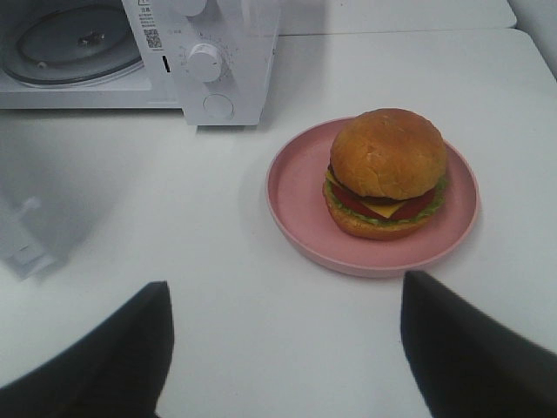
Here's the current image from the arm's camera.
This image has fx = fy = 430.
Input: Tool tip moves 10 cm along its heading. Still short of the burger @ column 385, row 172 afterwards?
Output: Yep.
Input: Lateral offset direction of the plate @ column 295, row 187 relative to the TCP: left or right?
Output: right
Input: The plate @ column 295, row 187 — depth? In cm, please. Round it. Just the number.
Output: 47
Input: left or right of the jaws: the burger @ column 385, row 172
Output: right
